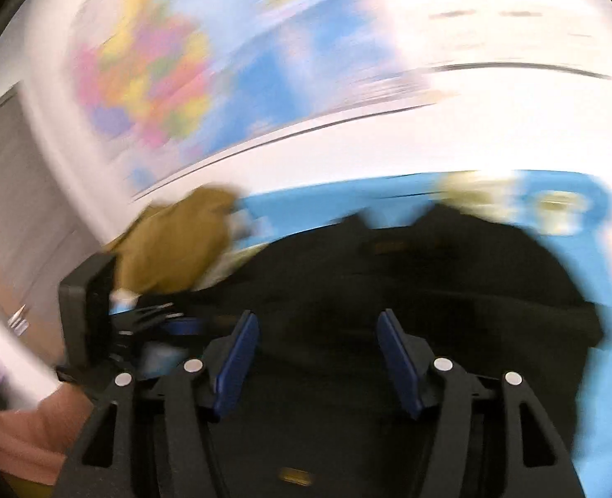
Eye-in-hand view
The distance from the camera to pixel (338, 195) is 39.0 cm.
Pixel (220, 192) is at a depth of 45.7 cm.
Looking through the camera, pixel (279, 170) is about 43.0 cm away.
